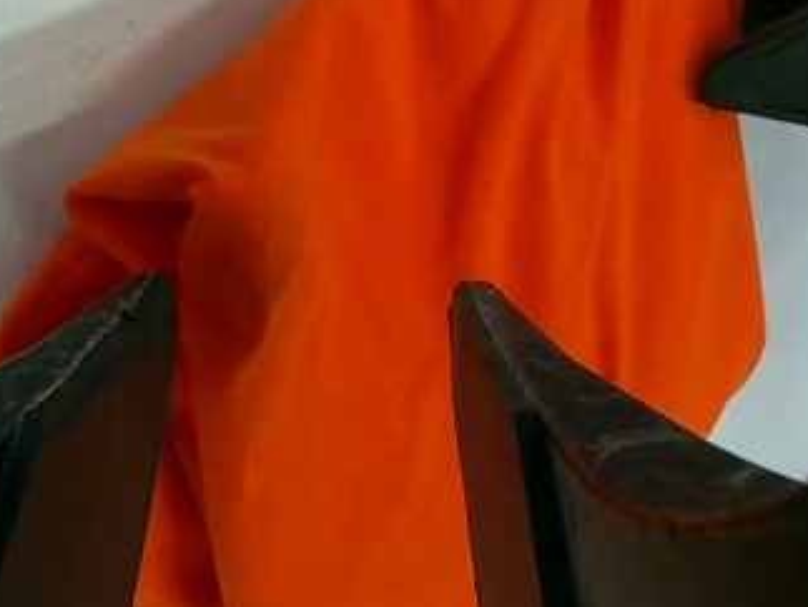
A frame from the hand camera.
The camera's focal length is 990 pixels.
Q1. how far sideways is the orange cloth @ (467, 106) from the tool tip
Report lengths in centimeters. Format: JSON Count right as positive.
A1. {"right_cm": 3.2}

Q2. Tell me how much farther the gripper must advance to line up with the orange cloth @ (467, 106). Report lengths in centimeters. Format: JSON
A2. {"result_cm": 7.1}

